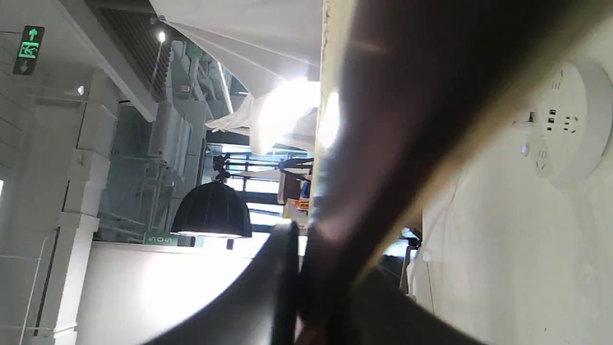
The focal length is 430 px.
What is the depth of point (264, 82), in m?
2.449
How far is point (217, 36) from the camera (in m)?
2.082
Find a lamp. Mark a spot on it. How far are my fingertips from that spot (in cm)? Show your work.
Where the fingertips would meet: at (310, 254), depth ~ 12.1 cm
Lamp: at (211, 216), depth ~ 384.5 cm
Forward = object depth - fingertip depth = 384.5 - 12.1 = 372.4 cm
Right of the fingertips ~ -86.8 cm
Down from the fingertips ~ 57.5 cm
Total distance = sqrt(forward**2 + right**2 + down**2) = sqrt(372.4**2 + (-86.8)**2 + 57.5**2) = 386.7 cm
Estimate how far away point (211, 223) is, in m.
3.812
